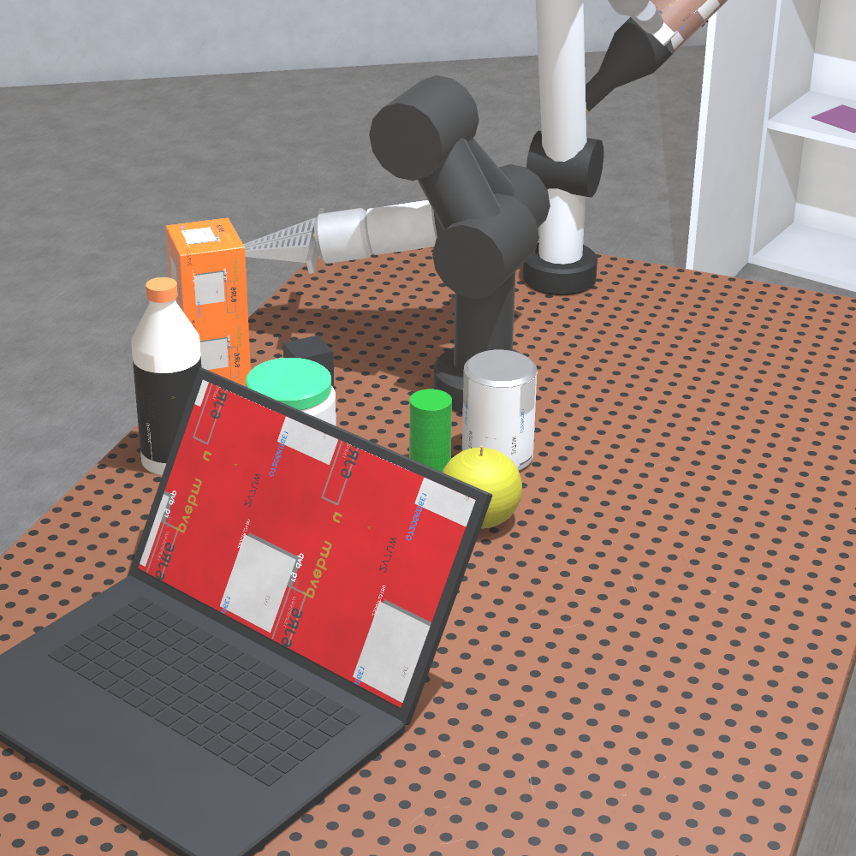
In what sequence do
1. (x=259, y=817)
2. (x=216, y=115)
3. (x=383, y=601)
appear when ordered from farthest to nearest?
(x=216, y=115) → (x=383, y=601) → (x=259, y=817)

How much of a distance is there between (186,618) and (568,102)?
796 mm

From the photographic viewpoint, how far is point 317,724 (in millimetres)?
1512

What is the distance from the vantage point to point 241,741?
4.897 feet

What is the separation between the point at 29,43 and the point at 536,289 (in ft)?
8.643

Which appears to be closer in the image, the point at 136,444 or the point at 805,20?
the point at 136,444

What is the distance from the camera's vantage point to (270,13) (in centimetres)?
456.0

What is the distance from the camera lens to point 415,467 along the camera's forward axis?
5.045ft

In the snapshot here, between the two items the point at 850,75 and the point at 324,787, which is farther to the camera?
the point at 850,75

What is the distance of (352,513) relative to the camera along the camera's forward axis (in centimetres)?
156.6

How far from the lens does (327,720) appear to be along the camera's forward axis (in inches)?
59.76

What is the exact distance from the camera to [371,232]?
6.642ft

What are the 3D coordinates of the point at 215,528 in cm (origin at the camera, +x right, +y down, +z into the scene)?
(-19.2, 9.1, 164.4)

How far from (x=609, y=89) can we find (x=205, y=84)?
227.0 cm

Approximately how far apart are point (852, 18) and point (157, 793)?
2.612 metres

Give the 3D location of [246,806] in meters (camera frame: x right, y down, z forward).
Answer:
(-0.142, 0.297, 1.428)

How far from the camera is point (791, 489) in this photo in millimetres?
1849
